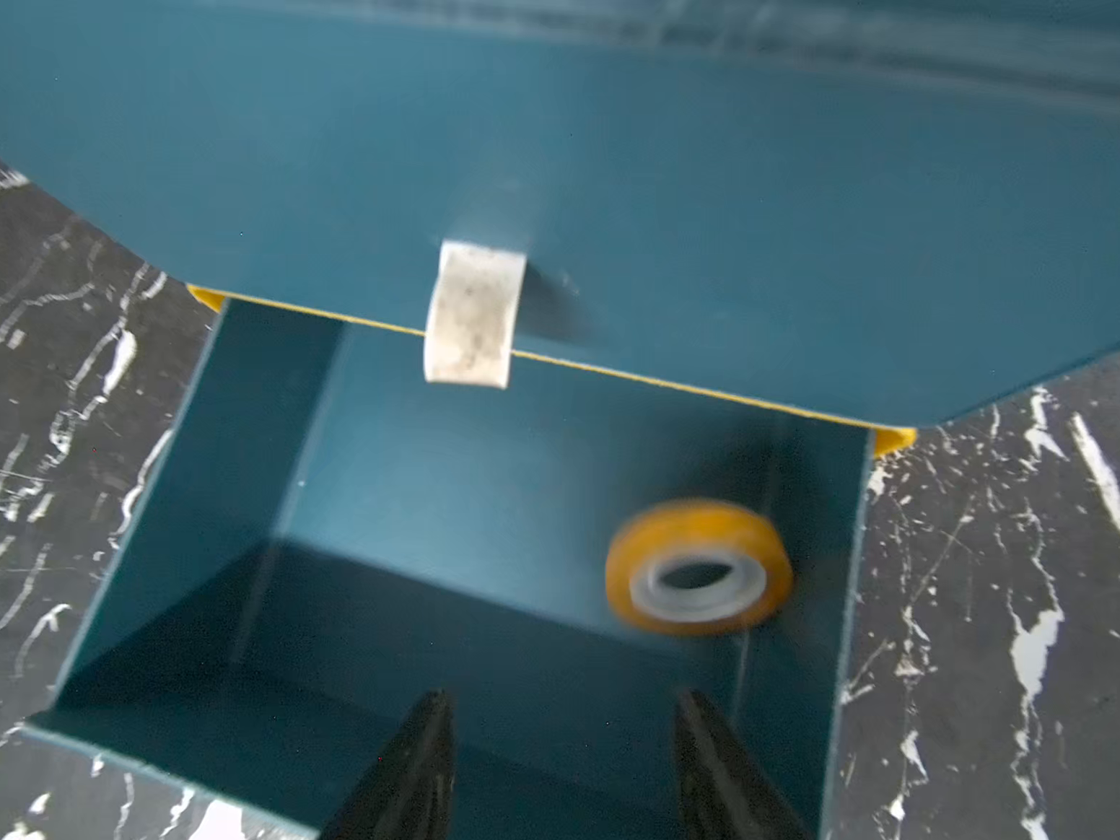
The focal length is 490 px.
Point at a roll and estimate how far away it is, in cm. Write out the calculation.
Pixel: (698, 590)
Edge pixels: (606, 567), (791, 567)
Span in pixels = 791 − 606 = 185 px
True span ≈ 5.6 cm
Distance from the camera = focal length × true span / span in pixels = 490 × 5.6 / 185 = 14.8 cm
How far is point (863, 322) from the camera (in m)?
0.074
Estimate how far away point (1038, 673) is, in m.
0.162
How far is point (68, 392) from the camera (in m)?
0.208
